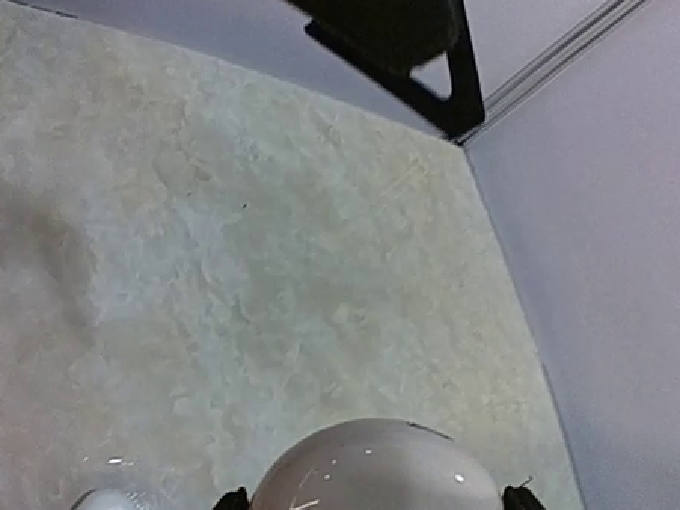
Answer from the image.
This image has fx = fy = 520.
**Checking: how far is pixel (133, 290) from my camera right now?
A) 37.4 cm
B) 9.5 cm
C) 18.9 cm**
A

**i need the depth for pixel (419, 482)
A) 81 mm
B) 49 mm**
A

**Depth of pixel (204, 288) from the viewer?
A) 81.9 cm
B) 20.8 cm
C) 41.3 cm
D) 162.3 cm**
C

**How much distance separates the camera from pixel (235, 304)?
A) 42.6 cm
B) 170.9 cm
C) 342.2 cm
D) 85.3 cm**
A

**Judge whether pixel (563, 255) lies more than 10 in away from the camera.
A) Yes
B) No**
A

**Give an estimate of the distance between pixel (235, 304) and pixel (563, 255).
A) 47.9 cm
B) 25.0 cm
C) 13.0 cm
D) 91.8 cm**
A

